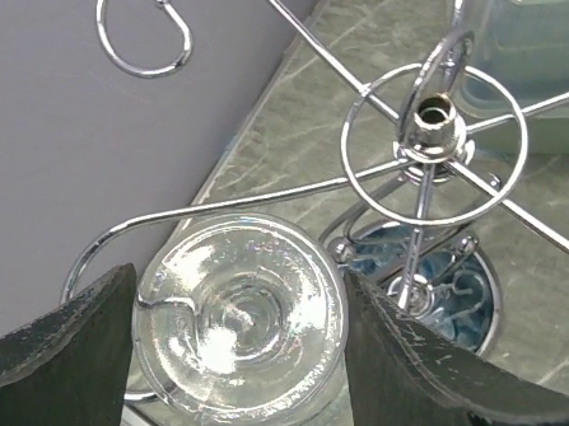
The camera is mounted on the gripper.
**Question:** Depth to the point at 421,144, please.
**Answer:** about 0.165 m

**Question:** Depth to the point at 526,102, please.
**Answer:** about 0.385 m

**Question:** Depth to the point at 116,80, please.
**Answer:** about 0.397 m

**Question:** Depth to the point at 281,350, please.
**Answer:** about 0.134 m

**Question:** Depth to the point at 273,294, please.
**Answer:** about 0.138 m

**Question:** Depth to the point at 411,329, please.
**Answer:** about 0.101 m

